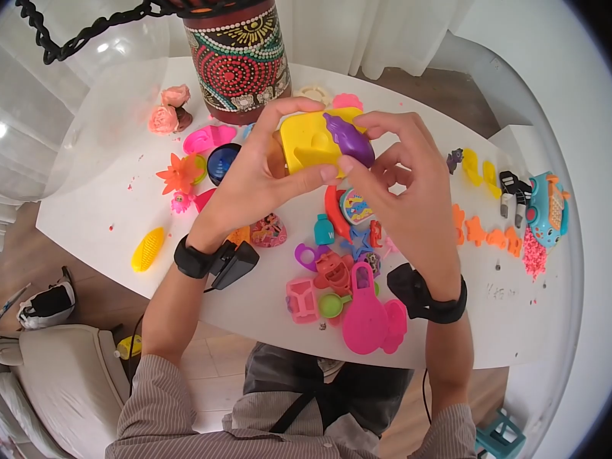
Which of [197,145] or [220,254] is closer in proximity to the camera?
[220,254]

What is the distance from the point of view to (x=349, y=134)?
19.1 centimetres

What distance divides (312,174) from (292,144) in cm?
3.4

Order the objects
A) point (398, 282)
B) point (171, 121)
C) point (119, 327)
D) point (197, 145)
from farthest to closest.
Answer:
point (119, 327) → point (197, 145) → point (171, 121) → point (398, 282)

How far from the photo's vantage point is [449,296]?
0.184m

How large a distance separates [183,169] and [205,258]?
0.162 meters

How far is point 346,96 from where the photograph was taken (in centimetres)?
36.4

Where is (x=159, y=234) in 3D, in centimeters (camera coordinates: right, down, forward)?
(-21.0, 0.7, 29.4)

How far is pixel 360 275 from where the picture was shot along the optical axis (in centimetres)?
32.0

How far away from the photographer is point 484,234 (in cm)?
34.7

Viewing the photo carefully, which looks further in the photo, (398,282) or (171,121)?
(171,121)

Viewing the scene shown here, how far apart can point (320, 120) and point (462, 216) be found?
314 millimetres

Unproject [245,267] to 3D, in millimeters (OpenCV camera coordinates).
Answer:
(-69, 44, 261)

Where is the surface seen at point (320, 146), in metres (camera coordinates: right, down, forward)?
(0.014, -0.075, 0.205)

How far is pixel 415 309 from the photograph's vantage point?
21.8 cm

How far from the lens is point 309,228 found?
1.116 feet

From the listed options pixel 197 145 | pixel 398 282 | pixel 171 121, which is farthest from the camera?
pixel 197 145

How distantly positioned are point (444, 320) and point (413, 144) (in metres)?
0.165

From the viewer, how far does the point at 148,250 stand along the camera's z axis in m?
0.282

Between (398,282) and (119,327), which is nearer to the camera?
(398,282)

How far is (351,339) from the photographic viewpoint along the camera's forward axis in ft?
0.973

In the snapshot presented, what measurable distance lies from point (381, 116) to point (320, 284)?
0.726 ft

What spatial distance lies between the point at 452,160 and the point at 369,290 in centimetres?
26.7
